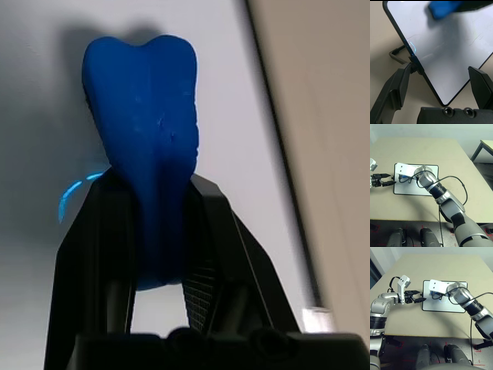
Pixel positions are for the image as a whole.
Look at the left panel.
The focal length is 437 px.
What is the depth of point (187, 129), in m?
0.123
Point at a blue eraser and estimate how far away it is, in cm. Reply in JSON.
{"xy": [145, 125], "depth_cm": 11.6}
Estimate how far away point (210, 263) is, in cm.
9.1
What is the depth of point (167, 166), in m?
0.118
